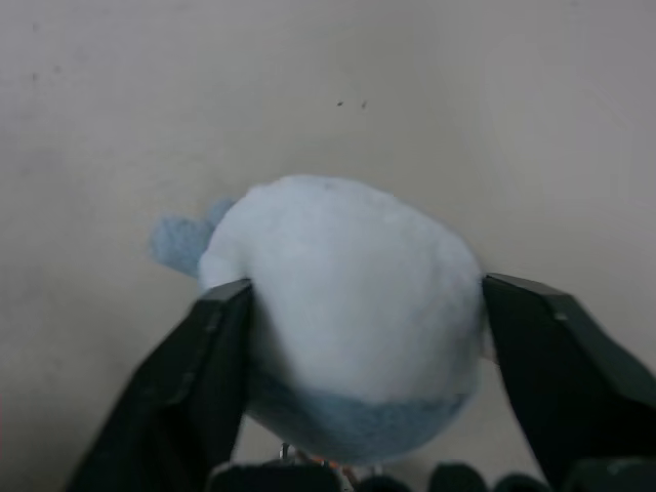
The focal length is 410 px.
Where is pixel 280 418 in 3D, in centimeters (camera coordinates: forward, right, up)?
(8.6, -0.9, -3.7)

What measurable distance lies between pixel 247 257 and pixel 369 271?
0.03 metres

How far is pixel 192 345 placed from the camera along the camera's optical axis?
0.223ft

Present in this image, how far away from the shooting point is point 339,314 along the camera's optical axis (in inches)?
3.26

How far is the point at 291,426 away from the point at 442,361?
35mm

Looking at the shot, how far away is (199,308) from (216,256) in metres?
0.02

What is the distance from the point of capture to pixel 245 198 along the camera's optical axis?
10.0 centimetres

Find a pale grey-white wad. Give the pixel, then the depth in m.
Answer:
(349, 297), 0.084 m

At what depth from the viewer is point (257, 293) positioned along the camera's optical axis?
89mm

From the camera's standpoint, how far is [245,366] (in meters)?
0.09

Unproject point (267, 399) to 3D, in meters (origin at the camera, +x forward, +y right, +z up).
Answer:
(0.086, -0.012, -0.033)

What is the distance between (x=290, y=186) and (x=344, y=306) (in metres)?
0.03

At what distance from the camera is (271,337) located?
0.09 meters

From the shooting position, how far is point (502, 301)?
88 mm

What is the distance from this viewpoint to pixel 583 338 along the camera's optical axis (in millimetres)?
68
